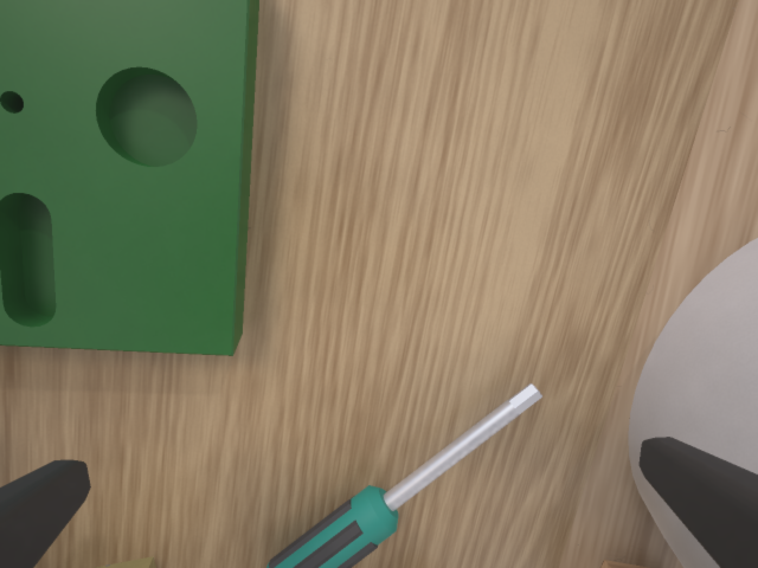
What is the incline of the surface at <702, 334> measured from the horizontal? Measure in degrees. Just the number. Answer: 77
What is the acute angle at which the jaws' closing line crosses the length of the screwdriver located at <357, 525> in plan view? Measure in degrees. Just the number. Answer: 36
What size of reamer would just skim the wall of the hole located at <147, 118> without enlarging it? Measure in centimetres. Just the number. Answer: 2.2
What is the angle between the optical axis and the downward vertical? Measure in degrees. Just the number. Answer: 17
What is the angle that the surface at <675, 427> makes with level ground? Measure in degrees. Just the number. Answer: 79
